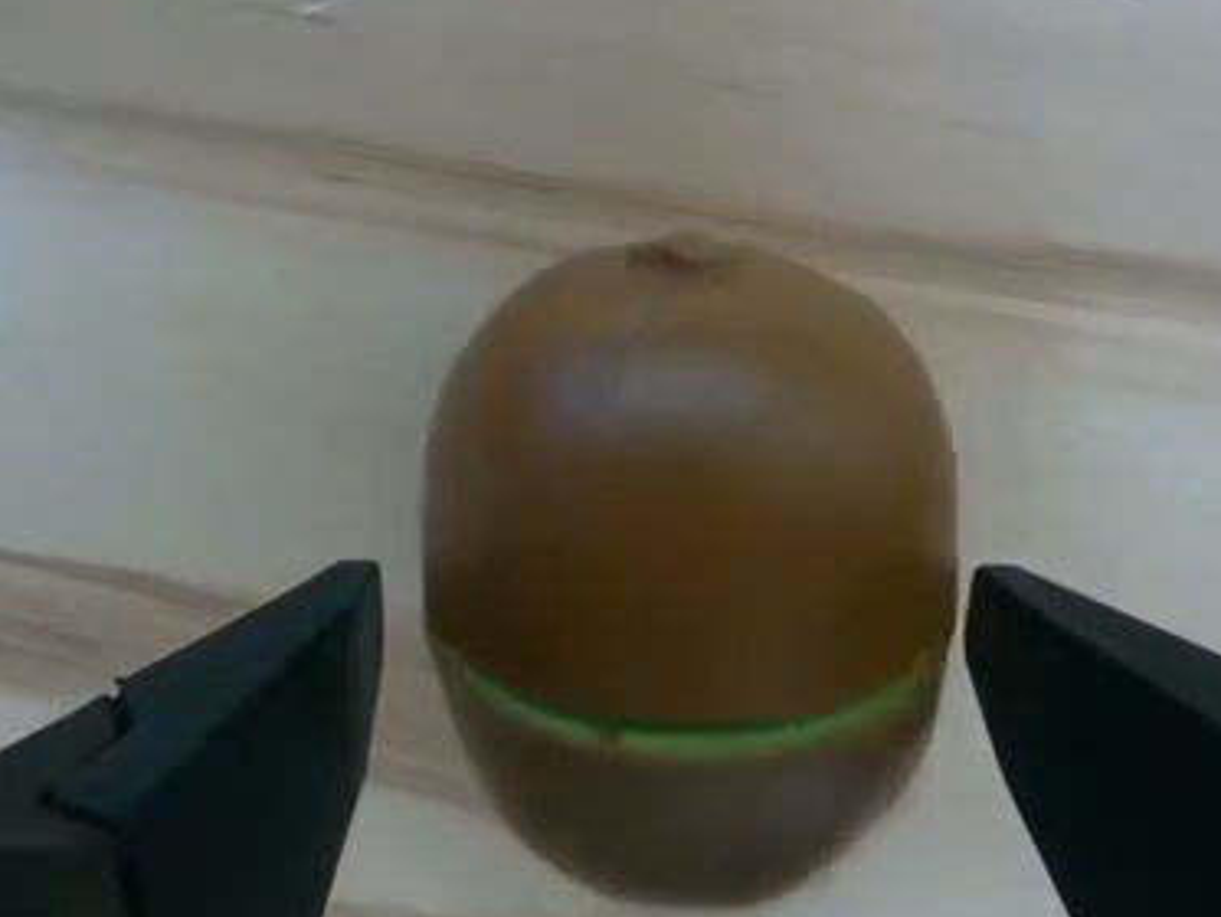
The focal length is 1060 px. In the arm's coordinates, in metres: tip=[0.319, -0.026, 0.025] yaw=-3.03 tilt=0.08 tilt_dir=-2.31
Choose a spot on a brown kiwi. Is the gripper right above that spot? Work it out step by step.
Brown kiwi: at (692, 561)
Going straight down, the gripper lands at: (680, 608)
Offset right in the picture ≈ 0.000 m
Offset up in the picture ≈ 0.008 m
Picture right, in the arm's axes = (cos(yaw), sin(yaw)) = (cos(-3.03), sin(-3.03)) = (-0.994, -0.111)
Picture up, in the arm's axes = (-sin(yaw), cos(yaw)) = (0.111, -0.994)
Move = offset right × picture right + offset up × picture up = 0.000 × (-0.994, -0.111) + 0.008 × (0.111, -0.994) = (0.001, -0.008) m
Goal = tip + move = (0.319, -0.026) + (0.001, -0.008) = (0.320, -0.034) m
Length of the move = √(0.001² + (-0.008)²) = 0.008 m
Lined up (within 0.02 m)? 0.008 < 0.02, so yes
